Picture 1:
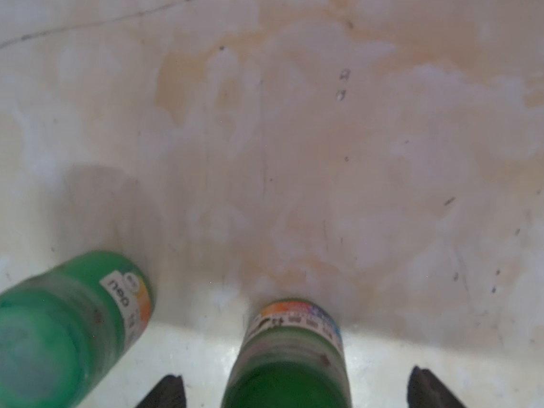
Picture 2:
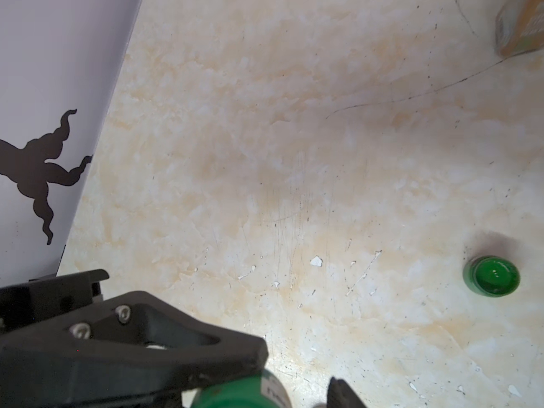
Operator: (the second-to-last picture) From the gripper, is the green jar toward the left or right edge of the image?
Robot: Left
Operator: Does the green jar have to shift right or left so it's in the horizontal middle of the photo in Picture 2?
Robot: Left
